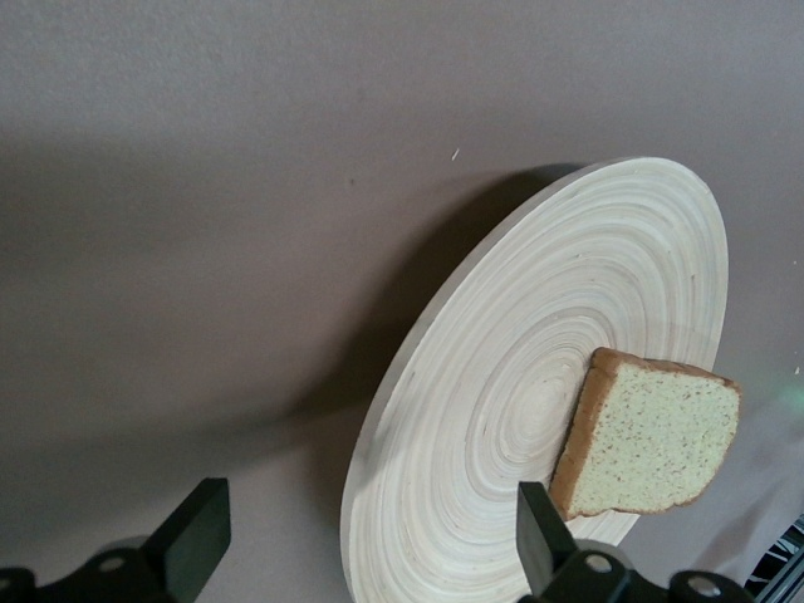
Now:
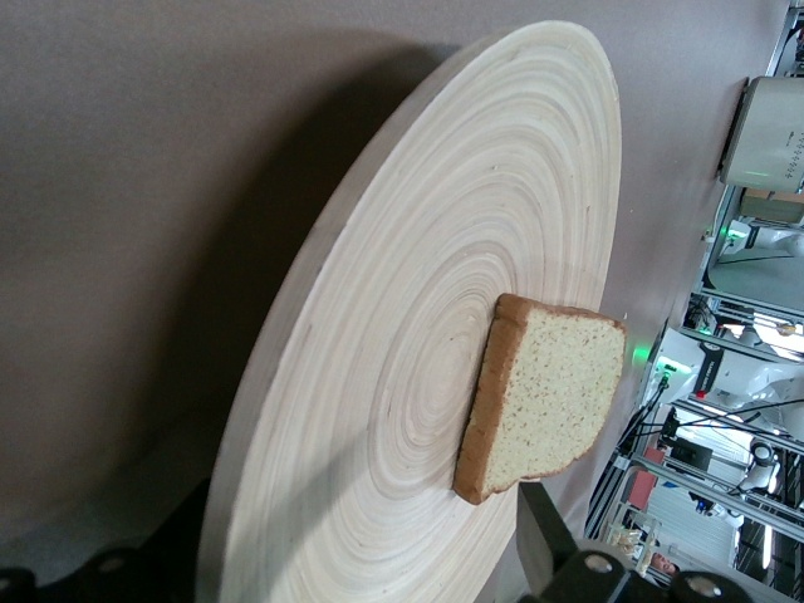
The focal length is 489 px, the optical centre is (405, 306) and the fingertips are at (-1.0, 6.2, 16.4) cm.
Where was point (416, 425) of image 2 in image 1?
[510, 445]
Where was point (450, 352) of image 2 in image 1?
[543, 391]
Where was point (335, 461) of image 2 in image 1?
[437, 459]
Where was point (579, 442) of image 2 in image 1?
[681, 489]
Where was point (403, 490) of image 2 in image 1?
[497, 494]
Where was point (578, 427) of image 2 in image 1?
[679, 475]
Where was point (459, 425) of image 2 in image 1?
[554, 452]
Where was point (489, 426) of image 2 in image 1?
[578, 457]
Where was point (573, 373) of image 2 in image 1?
[671, 423]
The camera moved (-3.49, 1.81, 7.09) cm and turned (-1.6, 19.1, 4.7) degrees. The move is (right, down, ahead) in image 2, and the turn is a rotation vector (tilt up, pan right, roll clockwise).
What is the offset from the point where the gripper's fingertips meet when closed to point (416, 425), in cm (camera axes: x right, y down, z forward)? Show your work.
In image 1: (510, 445)
Lens distortion: small
Without the rotation = (510, 445) rotated by (1.6, -19.1, -4.7) degrees = (355, 426)
Shift in x = 355 - 416 = -61 px
Pixels from centre = 355 - 405 = -50 px
Depth = (focal length · move right - pixels from centre · move ahead) / shift = (489 · (-3.49) - (-50) · 7.09) / (-61) = (-1706.61 - (-354.5)) / (-61) = -1352.11 / (-61) = 22.2 cm
Right of the camera = (x - centre x) · depth / focal length = (416 - 405) · 22.2 / 489 = 0.5 cm
Down from the camera = (y - centre y) · depth / focal length = (425 - 306) · 22.2 / 489 = 5.4 cm
Offset = (right, down, depth) - fingertips = (0.5, 5.4, 22.2) - (-1.0, 6.2, 16.4) = (1.5, -0.8, 5.8) cm
Between the fingers? no
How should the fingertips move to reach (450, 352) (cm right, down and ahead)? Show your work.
In image 1: (543, 391)
Lens distortion: small
Without the rotation = (543, 391) rotated by (1.6, -19.1, -4.7) degrees = (382, 369)
Shift in x = 382 - 450 = -68 px
Pixels from centre = 382 - 405 = -23 px
Depth = (focal length · move right - pixels from centre · move ahead) / shift = (489 · (-3.49) - (-23) · 7.09) / (-68) = (-1706.61 - (-163.07)) / (-68) = -1543.54 / (-68) = 22.7 cm
Right of the camera = (x - centre x) · depth / focal length = (450 - 405) · 22.7 / 489 = 2.1 cm
Down from the camera = (y - centre y) · depth / focal length = (352 - 306) · 22.7 / 489 = 2.1 cm
Offset = (right, down, depth) - fingertips = (2.1, 2.1, 22.7) - (-1.0, 6.2, 16.4) = (3.1, -4.1, 6.3) cm
Between the fingers? no
